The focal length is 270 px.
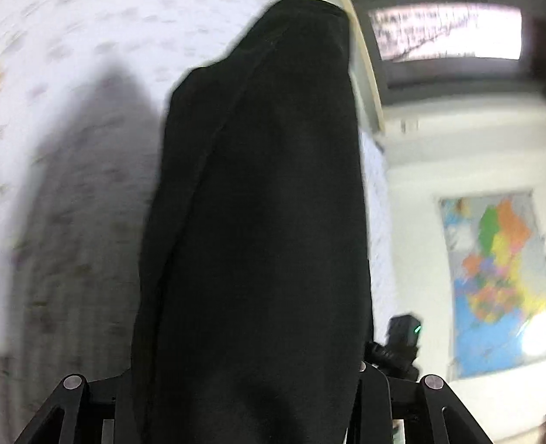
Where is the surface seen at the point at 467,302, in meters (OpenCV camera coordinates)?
(0.949, 0.362, 0.990)

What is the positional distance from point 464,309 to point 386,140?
963 mm

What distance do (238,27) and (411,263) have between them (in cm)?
122.7

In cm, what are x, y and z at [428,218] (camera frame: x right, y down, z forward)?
(79.4, -2.9, 119.9)

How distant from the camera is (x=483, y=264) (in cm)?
100.2

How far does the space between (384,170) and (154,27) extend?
130.3 centimetres

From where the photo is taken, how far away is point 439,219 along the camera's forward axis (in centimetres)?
116.9

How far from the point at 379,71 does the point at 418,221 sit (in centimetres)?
77.6

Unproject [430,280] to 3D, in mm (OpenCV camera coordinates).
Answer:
(778, 272, 1123)

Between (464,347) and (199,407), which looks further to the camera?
(464,347)

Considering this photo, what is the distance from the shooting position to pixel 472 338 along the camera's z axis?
2.993 ft

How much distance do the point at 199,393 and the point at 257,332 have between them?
0.062ft

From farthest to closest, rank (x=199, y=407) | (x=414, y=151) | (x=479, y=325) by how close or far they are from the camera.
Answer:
(x=414, y=151) > (x=479, y=325) > (x=199, y=407)

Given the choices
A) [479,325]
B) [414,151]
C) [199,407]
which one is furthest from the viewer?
[414,151]

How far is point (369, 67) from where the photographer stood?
94.2 centimetres

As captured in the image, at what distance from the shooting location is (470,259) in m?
1.045

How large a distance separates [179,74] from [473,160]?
147.3 cm

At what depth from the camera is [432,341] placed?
1.021 m

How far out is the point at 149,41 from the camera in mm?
198

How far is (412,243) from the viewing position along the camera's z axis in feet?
3.966

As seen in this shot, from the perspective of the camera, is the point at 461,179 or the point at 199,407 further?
the point at 461,179

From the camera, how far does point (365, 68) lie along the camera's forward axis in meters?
0.953
